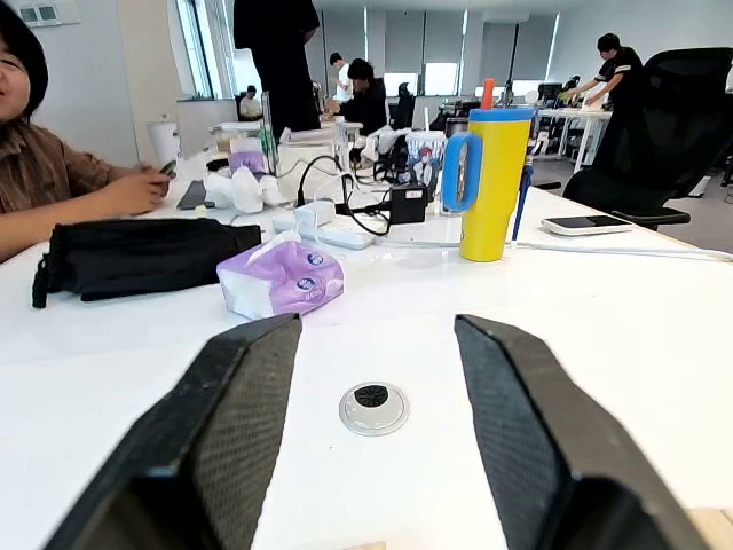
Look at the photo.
In this photo, of the spot at (376, 468) and the spot at (230, 472), the one closer to the camera is the spot at (230, 472).
The distance between the lens and the spot at (586, 280) is 483 mm.
From the camera's viewpoint, the closer of the spot at (222, 392) and the spot at (699, 416) is the spot at (222, 392).
The depth at the spot at (416, 273) is 519 mm.
From the viewpoint of this photo, the spot at (323, 298) is 442 mm away.
The spot at (586, 280) and the spot at (222, 392) are 534 mm apart.
